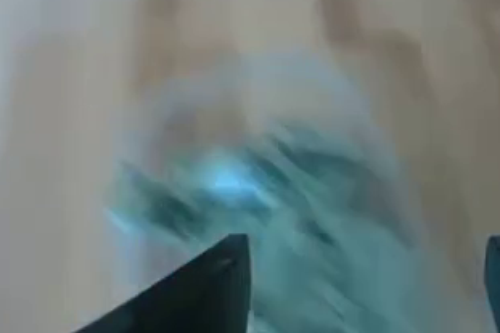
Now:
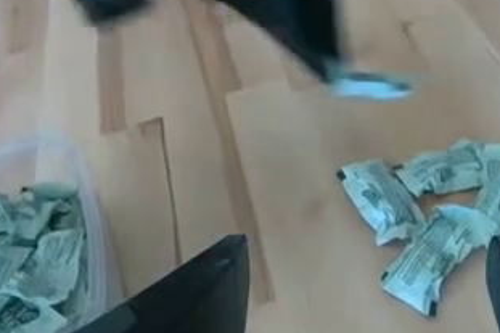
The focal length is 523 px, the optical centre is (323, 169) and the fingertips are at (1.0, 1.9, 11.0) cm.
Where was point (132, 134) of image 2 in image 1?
[376, 51]
